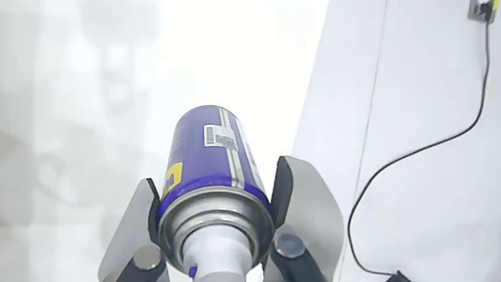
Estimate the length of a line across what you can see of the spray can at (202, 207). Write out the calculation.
Actual size: about 3.8 cm
Edge pixels: (158, 224), (263, 186)
Size in pixels = sqrt((263 - 158)^2 + (224 - 186)^2) = 112 px
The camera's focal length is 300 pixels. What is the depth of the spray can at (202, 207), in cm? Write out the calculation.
Distance = focal length * actual size / size in pixels = 300 * 3.8 / 112 = 10.2 cm
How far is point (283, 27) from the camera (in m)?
0.305
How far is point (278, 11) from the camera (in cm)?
30.0
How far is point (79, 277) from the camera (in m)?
0.351
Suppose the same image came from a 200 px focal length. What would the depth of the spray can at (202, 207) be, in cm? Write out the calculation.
Distance = focal length * actual size / size in pixels = 200 * 3.8 / 112 = 6.8 cm
